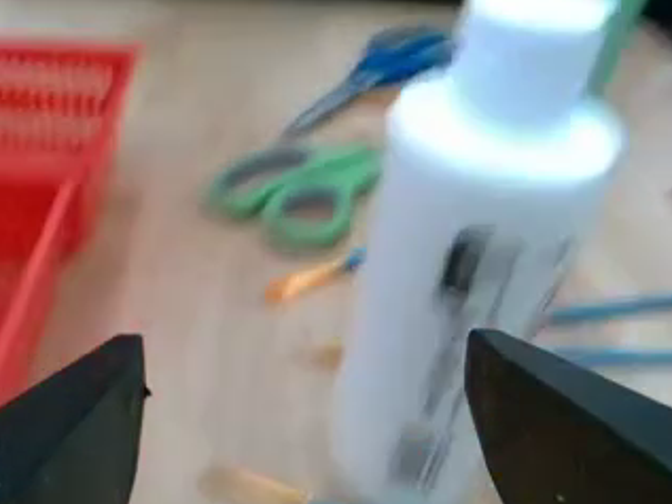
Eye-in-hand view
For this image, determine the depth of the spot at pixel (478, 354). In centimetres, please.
10.6 centimetres

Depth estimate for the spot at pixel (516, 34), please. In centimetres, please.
14.0 centimetres

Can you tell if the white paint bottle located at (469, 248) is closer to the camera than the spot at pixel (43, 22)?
yep

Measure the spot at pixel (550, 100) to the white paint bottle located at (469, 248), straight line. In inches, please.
1.4 inches

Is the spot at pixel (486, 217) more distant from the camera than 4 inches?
yep

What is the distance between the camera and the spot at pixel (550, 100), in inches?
5.7 inches

